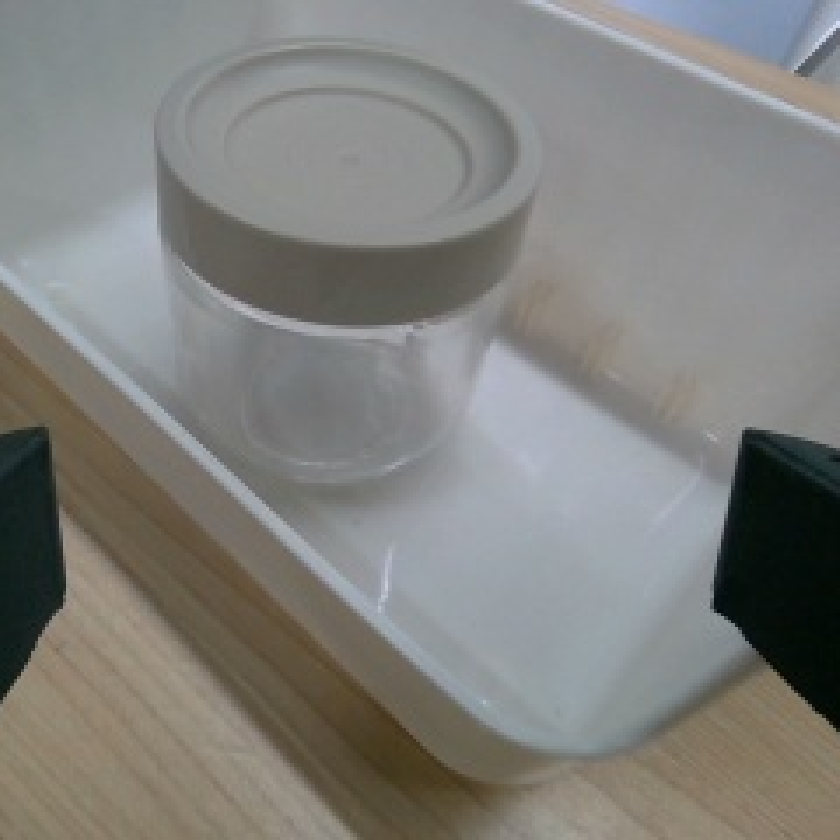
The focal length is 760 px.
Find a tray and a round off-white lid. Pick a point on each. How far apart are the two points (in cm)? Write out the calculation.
Tray: pixel (771, 281), depth ≈ 18.9 cm
Round off-white lid: pixel (351, 162), depth ≈ 15.9 cm
Gap across the image ≈ 10.8 cm
Depth gap = 18.9 − 15.9 = 3.0 cm
Distance = √(gap across the image² + depth gap²) = √(10.8² + 3.0²) = 11.2 cm
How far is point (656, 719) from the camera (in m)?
0.12
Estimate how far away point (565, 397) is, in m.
0.23
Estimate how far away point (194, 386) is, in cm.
19.8
